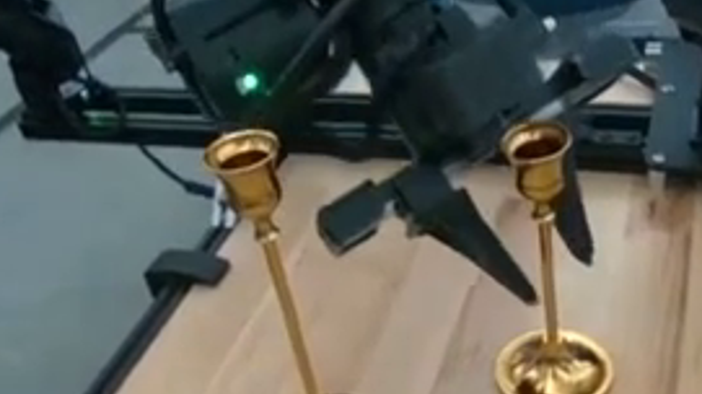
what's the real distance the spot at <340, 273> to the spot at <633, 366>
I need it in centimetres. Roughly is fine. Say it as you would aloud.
twenty-one centimetres
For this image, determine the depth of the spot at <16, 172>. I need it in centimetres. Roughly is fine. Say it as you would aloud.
two hundred sixty-two centimetres
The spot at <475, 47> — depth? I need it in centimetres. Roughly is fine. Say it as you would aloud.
thirty-eight centimetres
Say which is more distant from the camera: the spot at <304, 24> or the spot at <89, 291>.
the spot at <89, 291>
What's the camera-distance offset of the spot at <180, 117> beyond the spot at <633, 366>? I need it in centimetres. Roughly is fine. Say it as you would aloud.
thirty-three centimetres
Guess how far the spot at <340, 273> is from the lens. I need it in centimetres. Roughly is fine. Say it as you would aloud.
fifty-nine centimetres
